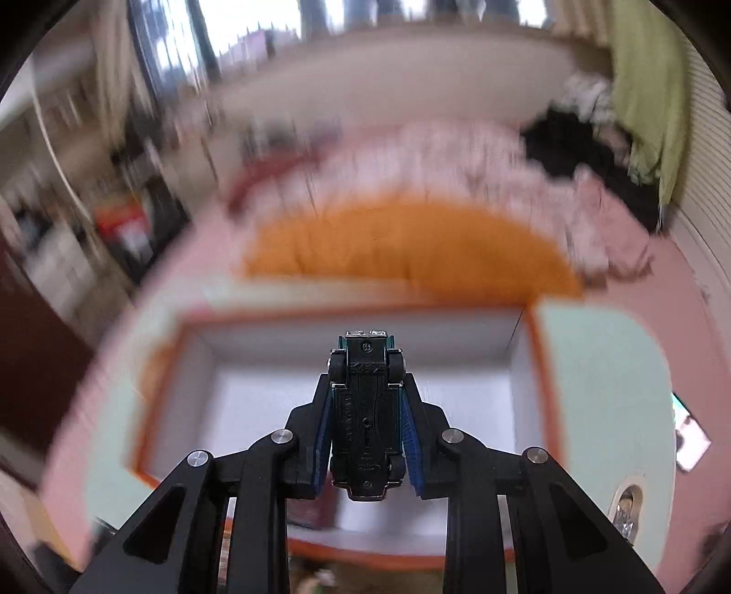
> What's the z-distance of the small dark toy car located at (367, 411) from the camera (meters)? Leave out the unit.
0.100
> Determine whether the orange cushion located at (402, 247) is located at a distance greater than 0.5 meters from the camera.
no
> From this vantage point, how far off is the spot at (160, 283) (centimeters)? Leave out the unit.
77.2
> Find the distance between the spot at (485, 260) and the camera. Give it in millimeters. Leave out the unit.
222
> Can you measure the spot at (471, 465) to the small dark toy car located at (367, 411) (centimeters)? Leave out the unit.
4.6
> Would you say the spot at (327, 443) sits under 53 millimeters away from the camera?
no
